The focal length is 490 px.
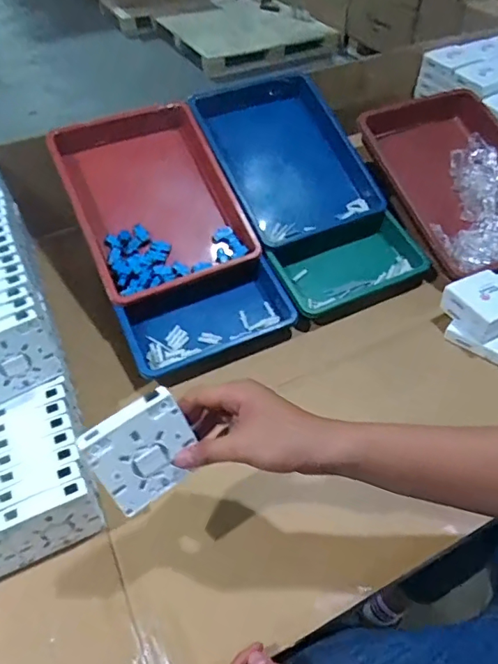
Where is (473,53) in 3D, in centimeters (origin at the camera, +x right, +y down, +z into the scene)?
(46.4, -57.6, 101.4)

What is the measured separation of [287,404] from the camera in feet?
1.43

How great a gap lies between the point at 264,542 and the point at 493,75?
3.138 feet

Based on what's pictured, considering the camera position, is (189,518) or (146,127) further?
(146,127)

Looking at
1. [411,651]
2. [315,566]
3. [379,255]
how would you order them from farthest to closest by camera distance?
[379,255]
[315,566]
[411,651]

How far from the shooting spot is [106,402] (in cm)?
67.1

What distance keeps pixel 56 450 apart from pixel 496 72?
3.378ft

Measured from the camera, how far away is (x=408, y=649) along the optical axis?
45.7 centimetres

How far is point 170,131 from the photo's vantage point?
0.78 metres

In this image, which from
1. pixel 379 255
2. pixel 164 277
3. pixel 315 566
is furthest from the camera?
pixel 379 255

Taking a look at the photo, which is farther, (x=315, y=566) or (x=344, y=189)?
(x=344, y=189)

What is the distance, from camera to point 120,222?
79.5 cm

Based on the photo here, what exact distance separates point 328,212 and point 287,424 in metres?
0.53

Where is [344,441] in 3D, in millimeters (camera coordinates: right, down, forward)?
(79, 91, 407)

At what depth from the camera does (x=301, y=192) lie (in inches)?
32.79

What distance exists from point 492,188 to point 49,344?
788 millimetres

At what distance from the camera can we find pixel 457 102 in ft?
2.92

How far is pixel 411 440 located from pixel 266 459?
0.395 ft

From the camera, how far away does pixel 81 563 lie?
52.0 cm

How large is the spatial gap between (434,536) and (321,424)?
222 millimetres

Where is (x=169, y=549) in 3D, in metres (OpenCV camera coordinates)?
(-0.085, 0.234, 0.529)

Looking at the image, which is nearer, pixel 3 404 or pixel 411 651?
pixel 411 651

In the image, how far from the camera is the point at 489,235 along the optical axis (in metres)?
0.85
